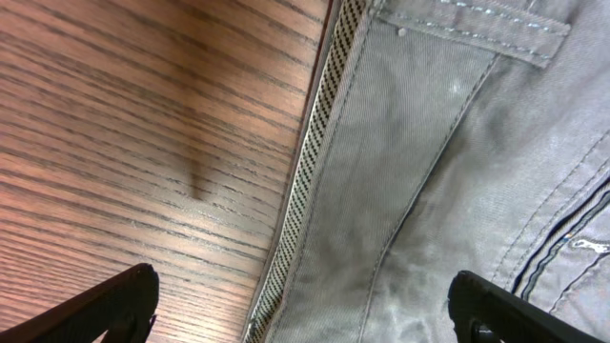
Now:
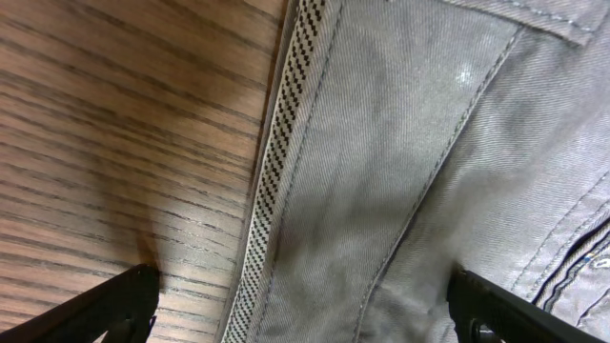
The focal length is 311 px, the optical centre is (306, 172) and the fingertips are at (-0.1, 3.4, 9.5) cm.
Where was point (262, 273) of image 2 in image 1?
[299, 233]
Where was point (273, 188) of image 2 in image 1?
[308, 169]
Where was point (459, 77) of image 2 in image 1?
[452, 89]
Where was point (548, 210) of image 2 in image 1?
[530, 196]
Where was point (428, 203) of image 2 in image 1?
[429, 185]
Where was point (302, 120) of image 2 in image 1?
[334, 119]
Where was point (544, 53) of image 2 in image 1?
[516, 73]
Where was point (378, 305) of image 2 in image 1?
[388, 268]
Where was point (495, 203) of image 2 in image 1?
[486, 189]
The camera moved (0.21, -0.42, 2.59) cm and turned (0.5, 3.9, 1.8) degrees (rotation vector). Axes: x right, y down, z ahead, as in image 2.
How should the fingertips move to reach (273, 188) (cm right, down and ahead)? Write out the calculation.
Match in image 1: (308, 169)
Lens distortion: small
Corrected for the turn = (308, 169) rotated by (-0.5, -3.9, -1.8) degrees = (287, 172)
Parallax in y = 172 - 188 = -16 px
Pixels from centre = 172 - 172 = 0 px
Depth = (focal length * move down - pixels from centre * move ahead) / parallax = (311 * (-0.42) - 0 * 2.59) / (-16) = (-130.62 - 0) / (-16) = -130.62 / (-16) = 8.2 cm
Right of the camera = (x - centre x) * depth / focal length = (273 - 306) * 8.2 / 311 = -0.9 cm
Down from the camera = (y - centre y) * depth / focal length = (188 - 172) * 8.2 / 311 = 0.4 cm
From the fingertips = (right, down, depth) - fingertips = (-0.9, 0.4, 8.2) - (-0.1, 3.4, 9.5) = (-0.8, -3.0, -1.3) cm
If I closed now, would that point be between the fingertips? no
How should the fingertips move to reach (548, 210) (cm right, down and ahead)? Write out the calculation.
Match in image 1: (530, 196)
Lens distortion: small
Corrected for the turn = (530, 196) rotated by (-0.5, -3.9, -1.8) degrees = (500, 191)
Parallax in x = 500 - 548 = -48 px
Pixels from centre = 500 - 306 = 194 px
Depth = (focal length * move right - pixels from centre * move ahead) / parallax = (311 * 0.21 - 194 * 2.59) / (-48) = (65.31 - 502.46) / (-48) = -437.15 / (-48) = 9.1 cm
Right of the camera = (x - centre x) * depth / focal length = (548 - 306) * 9.1 / 311 = 7.1 cm
Down from the camera = (y - centre y) * depth / focal length = (210 - 172) * 9.1 / 311 = 1.1 cm
From the fingertips = (right, down, depth) - fingertips = (7.1, 1.1, 9.1) - (-0.1, 3.4, 9.5) = (7.2, -2.3, -0.4) cm
If I closed now, would that point be between the fingertips? no
